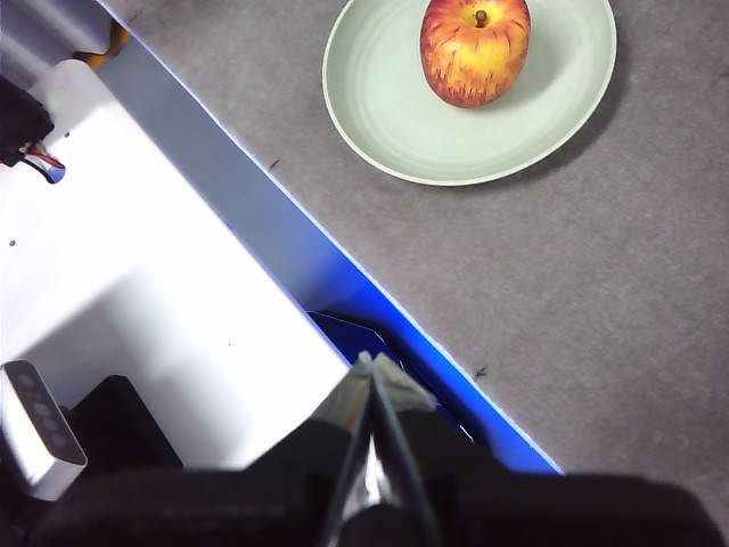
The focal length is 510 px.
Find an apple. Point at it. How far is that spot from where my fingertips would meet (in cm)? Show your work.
Where the fingertips would meet: pixel (373, 370), depth ≈ 13.4 cm
Apple: pixel (474, 40), depth ≈ 30.6 cm
Forward = object depth − fingertip depth = 30.6 − 13.4 = 17.2 cm
Right of the fingertips ≈ 6.0 cm
Down from the fingertips ≈ -16.3 cm
Distance = √(forward² + right² + down²) = √(17.2² + 6.0² + (-16.3)²) = 24.4 cm
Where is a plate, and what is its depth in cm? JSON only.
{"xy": [385, 111], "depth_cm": 38.5}
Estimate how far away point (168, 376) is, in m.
0.371
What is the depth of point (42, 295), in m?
0.415
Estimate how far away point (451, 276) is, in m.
0.341
